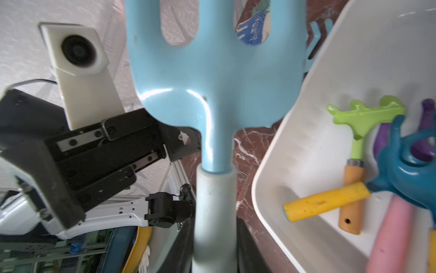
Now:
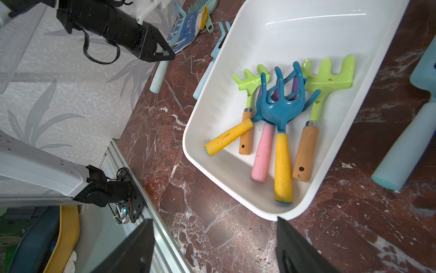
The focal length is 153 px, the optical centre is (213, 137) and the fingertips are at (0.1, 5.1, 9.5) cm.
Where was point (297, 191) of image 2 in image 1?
out of view
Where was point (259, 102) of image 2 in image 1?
[383, 156]
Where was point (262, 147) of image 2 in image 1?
[391, 237]
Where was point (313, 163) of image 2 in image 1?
out of view
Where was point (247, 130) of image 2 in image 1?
[357, 200]
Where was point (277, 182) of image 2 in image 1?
out of view
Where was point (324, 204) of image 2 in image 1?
out of view
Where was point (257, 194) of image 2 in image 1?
out of view
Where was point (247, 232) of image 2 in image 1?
out of view
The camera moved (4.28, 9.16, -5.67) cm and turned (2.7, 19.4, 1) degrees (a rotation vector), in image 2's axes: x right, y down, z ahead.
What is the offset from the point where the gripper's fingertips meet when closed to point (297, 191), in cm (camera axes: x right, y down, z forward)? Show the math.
Match in image 1: out of view, so can't triangulate
Estimated depth ≈ 23.7 cm
Right of the camera ≈ 13.1 cm
Down from the camera ≈ 7.8 cm
From the fingertips = (right, down, depth) − fingertips = (13.1, 7.8, 23.7) − (0.1, 5.1, 9.5) = (13.0, 2.7, 14.2) cm
If I closed now, would that point be between the fingertips? no
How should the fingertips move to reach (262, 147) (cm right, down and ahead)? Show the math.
Match in image 1: (391, 237)
Lens distortion: small
With the camera's turn undone = (391, 237) rotated by (-2.7, -19.4, -1) degrees = (305, 218)
Disparity in y = 218 − 147 = 71 px
Pixels from centre = 218 − 137 = 81 px
Depth = (focal length × move down − pixels from centre × move ahead) / disparity = (153 × 9.16 − 81 × (-5.67)) / 71 = (1401.48 − (-459.27)) / 71 = 1860.75 / 71 = 26.2 cm
Right of the camera ≈ 8.5 cm
Down from the camera ≈ 1.5 cm
From the fingertips = (right, down, depth) − fingertips = (8.5, 1.5, 26.2) − (0.1, 5.1, 9.5) = (8.4, -3.6, 16.7) cm
If I closed now, would that point be between the fingertips? no
